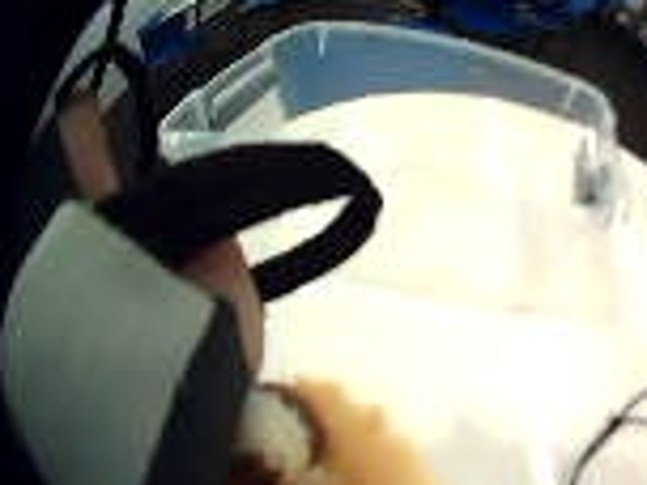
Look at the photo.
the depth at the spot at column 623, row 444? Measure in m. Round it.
Approx. 0.21 m
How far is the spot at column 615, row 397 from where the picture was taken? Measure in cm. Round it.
Approx. 25 cm
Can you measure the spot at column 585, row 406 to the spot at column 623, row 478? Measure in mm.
Approx. 93 mm
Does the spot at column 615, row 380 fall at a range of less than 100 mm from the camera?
Nope
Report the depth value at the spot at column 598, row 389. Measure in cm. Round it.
Approx. 26 cm
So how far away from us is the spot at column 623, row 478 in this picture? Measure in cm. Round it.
Approx. 19 cm
